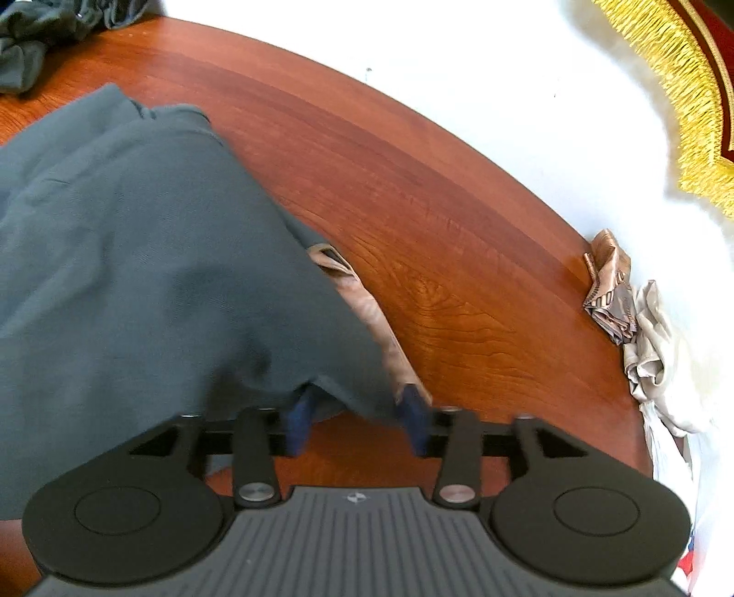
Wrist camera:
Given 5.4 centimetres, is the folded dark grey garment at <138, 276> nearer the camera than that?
no
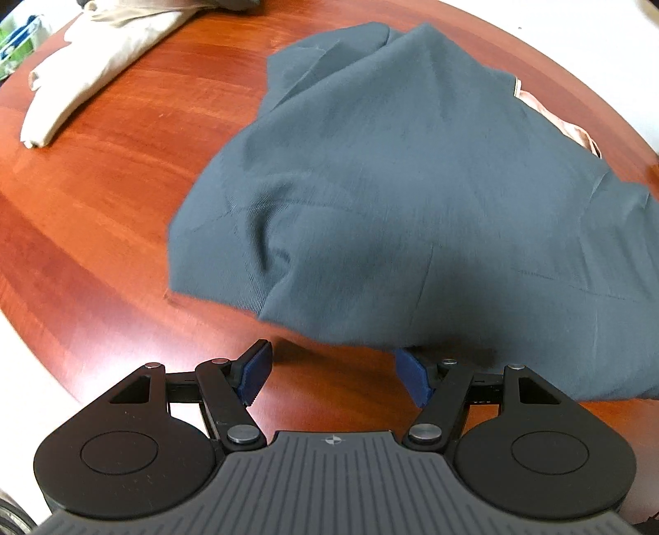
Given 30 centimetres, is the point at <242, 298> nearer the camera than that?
yes
